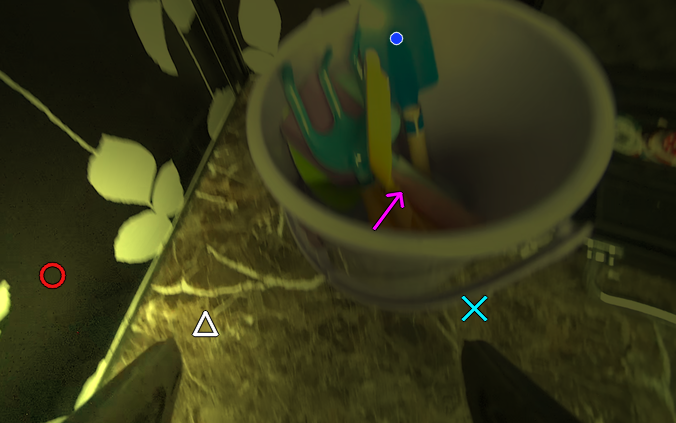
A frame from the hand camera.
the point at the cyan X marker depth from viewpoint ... 28.9 centimeters
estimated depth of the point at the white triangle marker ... 30.5 centimeters
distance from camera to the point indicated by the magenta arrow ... 26.1 centimeters
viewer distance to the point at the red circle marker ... 27.3 centimeters
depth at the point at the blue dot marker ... 23.5 centimeters
